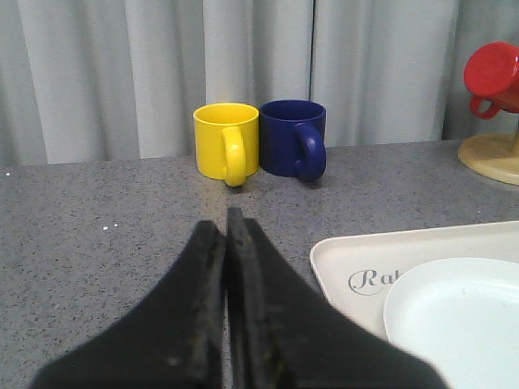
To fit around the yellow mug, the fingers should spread 3.3 inches.
